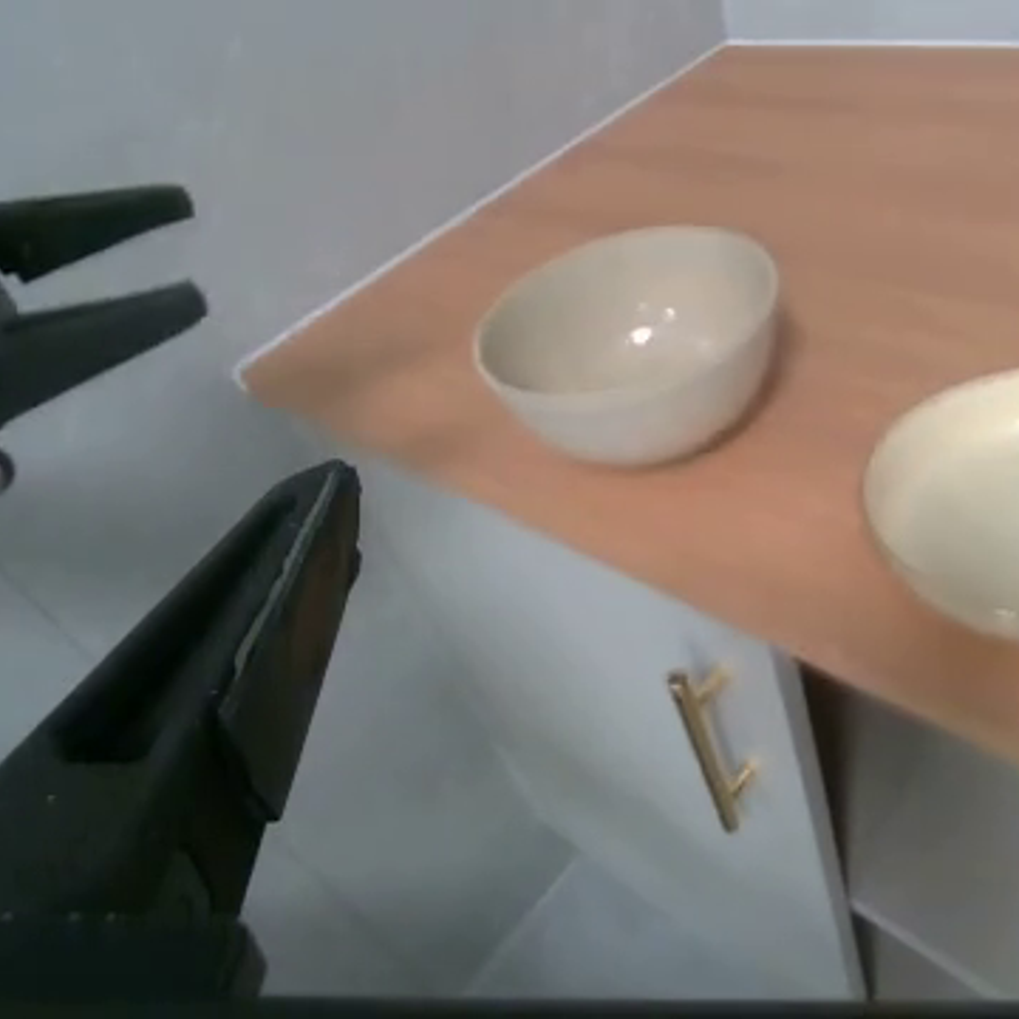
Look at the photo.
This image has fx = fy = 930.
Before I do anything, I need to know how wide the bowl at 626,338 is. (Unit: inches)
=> It measures about 5.5 inches.
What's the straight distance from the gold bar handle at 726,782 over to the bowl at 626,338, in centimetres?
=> My estimate is 25.0 centimetres.
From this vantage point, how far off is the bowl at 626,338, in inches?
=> Roughly 19.7 inches from the viewpoint.
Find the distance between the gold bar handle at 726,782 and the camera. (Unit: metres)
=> About 0.513 metres from the camera.
